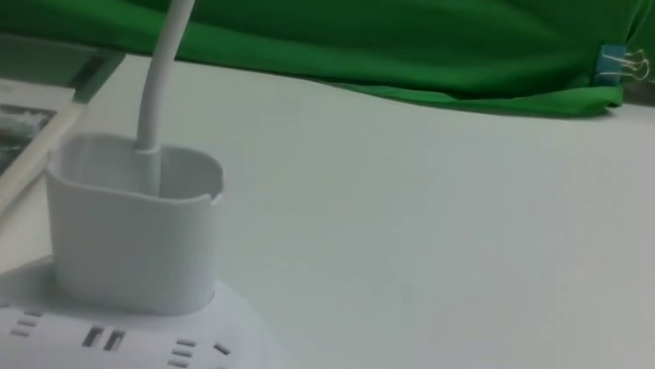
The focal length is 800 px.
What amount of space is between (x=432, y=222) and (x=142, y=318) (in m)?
0.204

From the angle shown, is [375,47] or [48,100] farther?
[375,47]

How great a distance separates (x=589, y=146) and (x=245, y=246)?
0.288 m

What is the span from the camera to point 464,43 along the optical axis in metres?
0.617

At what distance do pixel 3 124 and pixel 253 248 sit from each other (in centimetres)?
15.2

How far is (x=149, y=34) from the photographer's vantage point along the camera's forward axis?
0.638 m

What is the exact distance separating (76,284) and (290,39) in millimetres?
345

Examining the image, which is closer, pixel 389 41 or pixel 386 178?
pixel 386 178

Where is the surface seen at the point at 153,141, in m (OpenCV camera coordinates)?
(-0.067, -0.017, 0.309)

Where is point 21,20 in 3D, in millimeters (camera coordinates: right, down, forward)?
(-241, -128, 634)

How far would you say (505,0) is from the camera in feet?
1.973

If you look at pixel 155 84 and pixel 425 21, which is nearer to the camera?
pixel 155 84

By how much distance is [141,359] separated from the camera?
30.1cm

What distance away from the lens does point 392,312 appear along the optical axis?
1.279ft

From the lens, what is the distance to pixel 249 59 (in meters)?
0.627

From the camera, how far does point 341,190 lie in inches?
19.26

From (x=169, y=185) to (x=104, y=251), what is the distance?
3.7 cm

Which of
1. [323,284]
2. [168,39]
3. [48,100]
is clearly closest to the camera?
[168,39]

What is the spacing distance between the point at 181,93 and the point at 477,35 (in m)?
0.223

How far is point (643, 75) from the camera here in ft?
2.093

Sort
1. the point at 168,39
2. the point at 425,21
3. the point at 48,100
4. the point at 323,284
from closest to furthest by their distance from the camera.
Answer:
the point at 168,39 → the point at 323,284 → the point at 48,100 → the point at 425,21

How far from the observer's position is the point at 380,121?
0.583 metres

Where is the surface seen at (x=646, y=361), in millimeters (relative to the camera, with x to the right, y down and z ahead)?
(151, 84, 383)
